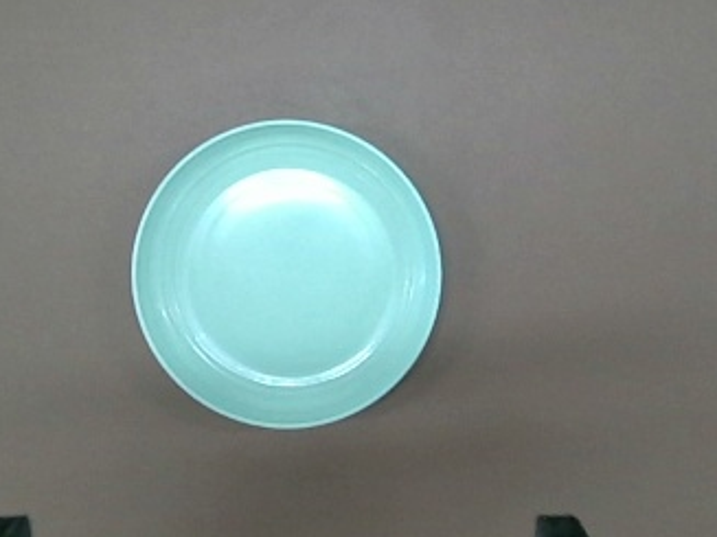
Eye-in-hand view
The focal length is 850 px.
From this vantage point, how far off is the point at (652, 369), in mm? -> 576 mm
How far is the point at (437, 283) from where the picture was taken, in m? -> 0.547 m
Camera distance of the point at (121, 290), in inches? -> 22.4 in
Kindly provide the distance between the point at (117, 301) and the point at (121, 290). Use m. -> 0.008 m
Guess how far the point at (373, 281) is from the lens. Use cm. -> 56.4 cm
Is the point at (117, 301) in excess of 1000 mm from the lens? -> no
